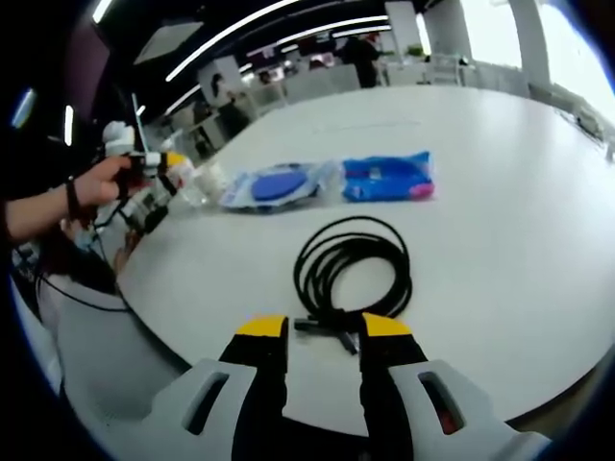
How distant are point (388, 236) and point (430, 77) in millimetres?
3350

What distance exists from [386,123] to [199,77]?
4.586m

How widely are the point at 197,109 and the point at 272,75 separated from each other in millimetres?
1876

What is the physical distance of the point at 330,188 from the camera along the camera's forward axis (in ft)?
1.014

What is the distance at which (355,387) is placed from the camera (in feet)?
0.395

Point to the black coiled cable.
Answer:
(353, 267)

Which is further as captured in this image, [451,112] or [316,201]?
[451,112]

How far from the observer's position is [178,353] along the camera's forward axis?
0.566 ft

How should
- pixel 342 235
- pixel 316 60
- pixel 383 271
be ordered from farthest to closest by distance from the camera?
1. pixel 316 60
2. pixel 342 235
3. pixel 383 271

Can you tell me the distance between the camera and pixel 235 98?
2836 mm

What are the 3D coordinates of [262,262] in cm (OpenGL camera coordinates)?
(-6.5, -4.6, -24.4)

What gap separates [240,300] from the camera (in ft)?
0.695

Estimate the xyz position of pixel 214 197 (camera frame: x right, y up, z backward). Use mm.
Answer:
(-201, 57, -368)

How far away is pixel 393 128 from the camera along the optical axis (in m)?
0.409

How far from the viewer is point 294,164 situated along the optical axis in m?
0.381

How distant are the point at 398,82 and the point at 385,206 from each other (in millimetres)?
3054

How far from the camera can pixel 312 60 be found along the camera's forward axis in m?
2.274
